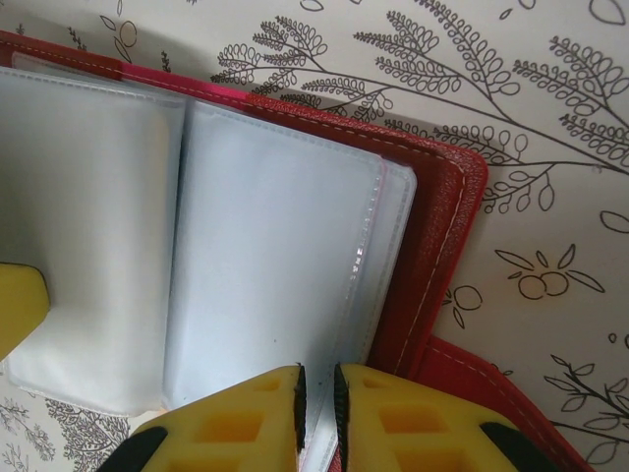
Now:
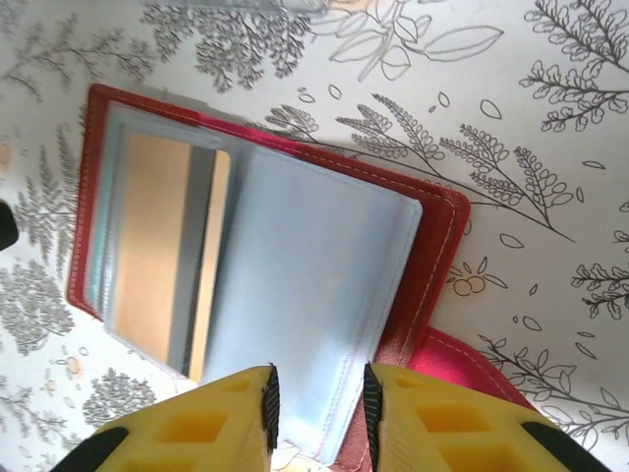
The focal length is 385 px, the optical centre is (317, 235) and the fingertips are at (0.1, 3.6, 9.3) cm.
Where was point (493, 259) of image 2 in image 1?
[585, 248]
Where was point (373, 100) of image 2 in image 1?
[412, 4]
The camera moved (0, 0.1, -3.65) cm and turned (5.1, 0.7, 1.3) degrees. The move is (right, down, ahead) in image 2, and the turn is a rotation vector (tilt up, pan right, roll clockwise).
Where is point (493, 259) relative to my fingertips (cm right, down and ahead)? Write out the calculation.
Same point in image 1: (585, 248)
Lens distortion: small
Without the rotation = (585, 248) rotated by (-5.1, -0.7, -1.3) degrees = (580, 276)
Parallax in x = 580 - 493 = 87 px
Pixels from centre = 580 - 317 = 263 px
Depth = (focal length · move right - pixels from centre · move ahead) / parallax = (385 · 0 - 263 · (-3.65)) / 87 = (0 - (-959.95)) / 87 = 959.95 / 87 = 11.0 cm
Right of the camera = (x - centre x) · depth / focal length = (493 - 317) · 11.0 / 385 = 5.0 cm
Down from the camera = (y - centre y) · depth / focal length = (259 - 235) · 11.0 / 385 = 0.7 cm
From the fingertips = (right, down, depth) - fingertips = (5.0, 0.7, 11.0) - (0.1, 3.6, 9.3) = (4.9, -2.9, 1.7) cm
Between the fingers? no
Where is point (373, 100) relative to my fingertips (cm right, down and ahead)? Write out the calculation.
Same point in image 1: (412, 4)
Lens distortion: small
Without the rotation = (412, 4) rotated by (-5.1, -0.7, -1.3) degrees = (398, 47)
Parallax in y = 47 - 100 = -53 px
Pixels from centre = 47 - 235 = -188 px
Depth = (focal length · move down - pixels from centre · move ahead) / parallax = (385 · 0.1 - (-188) · (-3.65)) / (-53) = (38.5 - 686.2) / (-53) = -647.7 / (-53) = 12.2 cm
Right of the camera = (x - centre x) · depth / focal length = (373 - 317) · 12.2 / 385 = 1.8 cm
Down from the camera = (y - centre y) · depth / focal length = (100 - 235) · 12.2 / 385 = -4.3 cm
From the fingertips = (right, down, depth) - fingertips = (1.8, -4.3, 12.2) - (0.1, 3.6, 9.3) = (1.7, -7.9, 2.9) cm
Between the fingers? no
